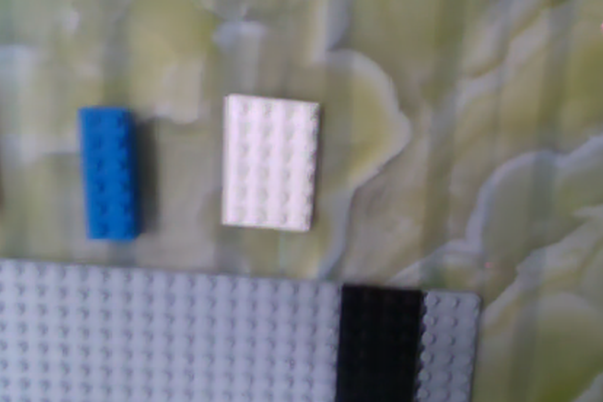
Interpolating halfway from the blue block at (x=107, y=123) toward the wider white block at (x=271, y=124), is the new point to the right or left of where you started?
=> Right
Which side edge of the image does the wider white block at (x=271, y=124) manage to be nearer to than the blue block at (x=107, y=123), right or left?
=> Right
